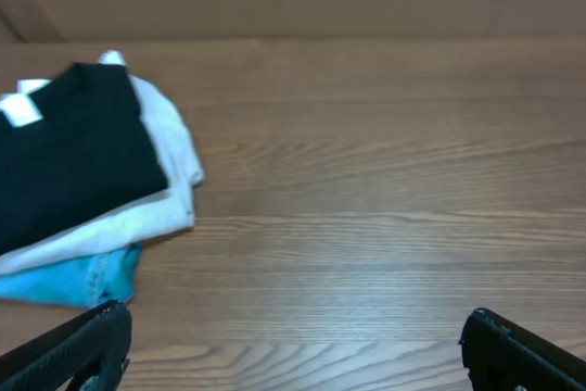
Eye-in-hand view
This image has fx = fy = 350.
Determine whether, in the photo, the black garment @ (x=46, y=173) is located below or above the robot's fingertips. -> In the photo, the black garment @ (x=46, y=173) is above the robot's fingertips.
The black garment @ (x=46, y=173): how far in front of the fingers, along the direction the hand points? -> 27.7 cm ahead.
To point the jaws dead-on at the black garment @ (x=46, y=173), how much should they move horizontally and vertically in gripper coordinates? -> The gripper should go 27.3 cm left and 7.1 cm down.
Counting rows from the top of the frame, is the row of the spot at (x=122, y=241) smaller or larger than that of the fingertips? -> The row number is smaller for the spot at (x=122, y=241).
